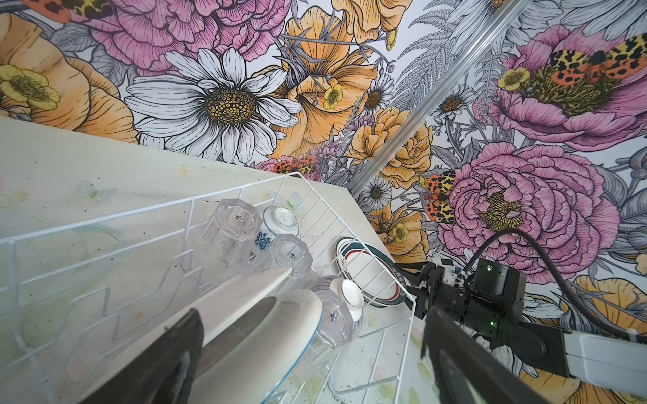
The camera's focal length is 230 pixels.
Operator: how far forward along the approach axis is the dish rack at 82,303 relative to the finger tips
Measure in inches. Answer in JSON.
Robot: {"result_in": 4.5}
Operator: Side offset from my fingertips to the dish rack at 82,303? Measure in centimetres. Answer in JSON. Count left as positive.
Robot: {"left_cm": 25.3}
